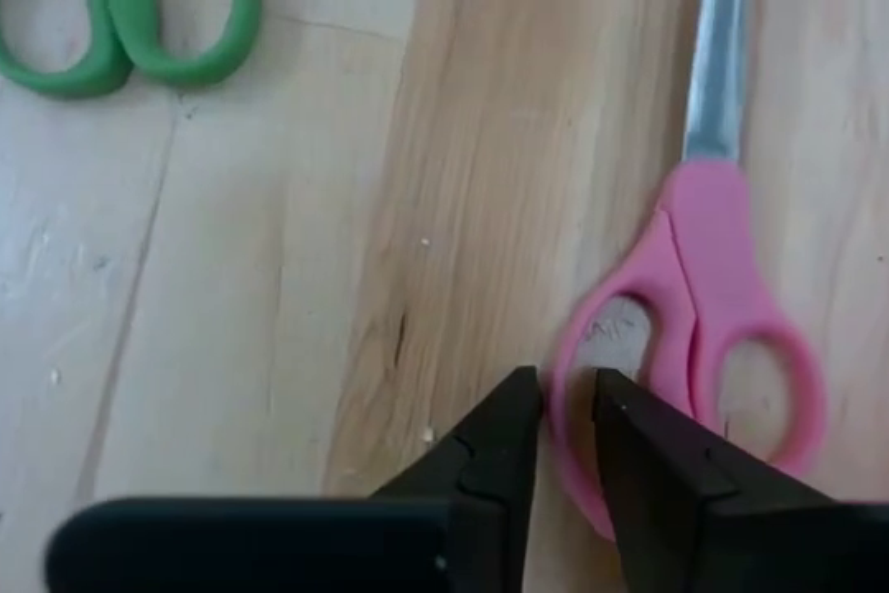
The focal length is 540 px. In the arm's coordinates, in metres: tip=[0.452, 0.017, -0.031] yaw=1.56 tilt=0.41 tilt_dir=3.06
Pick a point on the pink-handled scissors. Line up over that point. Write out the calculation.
Pink-handled scissors: at (688, 274)
Going straight down, the gripper lands at: (567, 390)
Offset right in the image: about 0.019 m
Offset up in the image: about 0.022 m
Image right, in the arm's axes = (cos(yaw), sin(yaw)) = (cos(1.56), sin(1.56)) = (0.011, 1.000)
Image up, in the arm's axes = (-sin(yaw), cos(yaw)) = (-1.000, 0.011)
Move = offset right * image right + offset up * image up = 0.019 * (0.011, 1.000) + 0.022 * (-1.000, 0.011) = (-0.022, 0.019) m
New position = tip + move = (0.452, 0.017) + (-0.022, 0.019) = (0.430, 0.036) m
Length of the move = sqrt((-0.022)^2 + 0.019^2) = 0.029 m
Lined up to begin with (within 0.02 m)? 0.029 >= 0.02, so no
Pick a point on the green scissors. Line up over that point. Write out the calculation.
Green scissors: at (125, 48)
Going straight down, the gripper lands at: (567, 390)
Offset right in the image: about -0.073 m
Offset up in the image: about 0.056 m
Image right, in the arm's axes = (cos(yaw), sin(yaw)) = (cos(1.56), sin(1.56)) = (0.011, 1.000)
Image up, in the arm's axes = (-sin(yaw), cos(yaw)) = (-1.000, 0.011)
Move = offset right * image right + offset up * image up = -0.073 * (0.011, 1.000) + 0.056 * (-1.000, 0.011) = (-0.057, -0.072) m
New position = tip + move = (0.452, 0.017) + (-0.057, -0.072) = (0.395, -0.055) m
Length of the move = sqrt((-0.057)^2 + (-0.072)^2) = 0.092 m
Lined up to begin with (within 0.02 m)? 0.092 >= 0.02, so no
